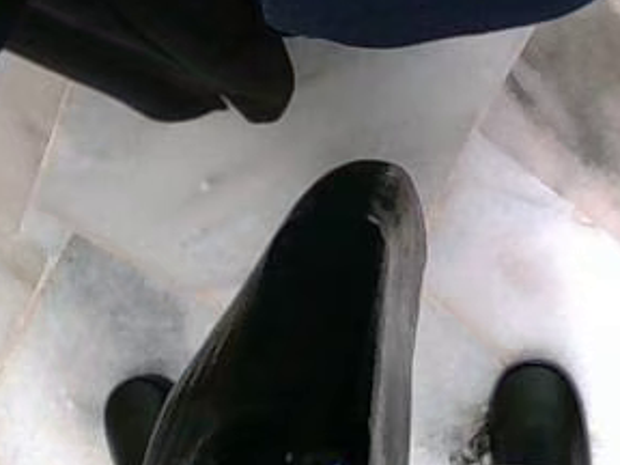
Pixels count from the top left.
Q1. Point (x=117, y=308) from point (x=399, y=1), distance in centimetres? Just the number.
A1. 59.9

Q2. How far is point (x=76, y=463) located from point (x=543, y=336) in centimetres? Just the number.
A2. 37.9

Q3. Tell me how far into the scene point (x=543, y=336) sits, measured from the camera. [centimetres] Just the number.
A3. 63.4

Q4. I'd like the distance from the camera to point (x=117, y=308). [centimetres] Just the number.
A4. 72.3

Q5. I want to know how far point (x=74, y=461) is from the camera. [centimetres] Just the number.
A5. 72.5

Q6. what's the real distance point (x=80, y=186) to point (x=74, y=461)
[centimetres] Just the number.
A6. 21.7

